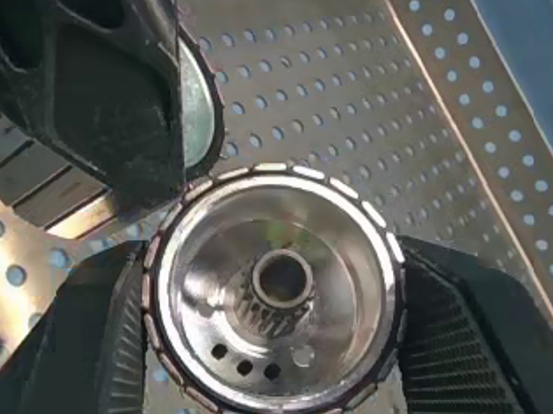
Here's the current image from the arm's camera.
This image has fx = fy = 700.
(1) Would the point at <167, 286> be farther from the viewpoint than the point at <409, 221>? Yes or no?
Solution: no
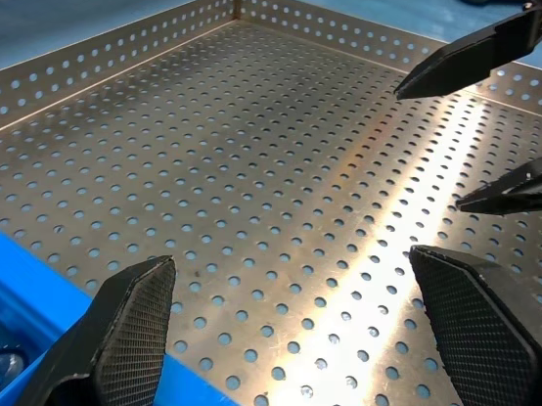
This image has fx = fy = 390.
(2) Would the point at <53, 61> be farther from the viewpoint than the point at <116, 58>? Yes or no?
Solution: no
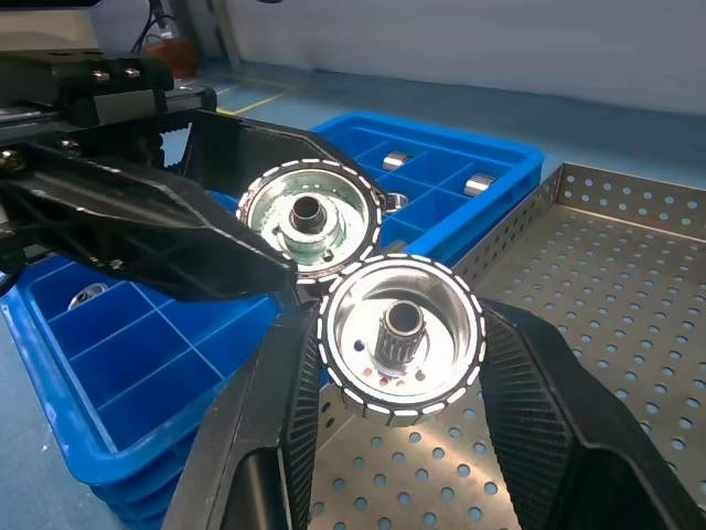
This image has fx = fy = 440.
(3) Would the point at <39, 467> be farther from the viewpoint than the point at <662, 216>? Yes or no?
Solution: no
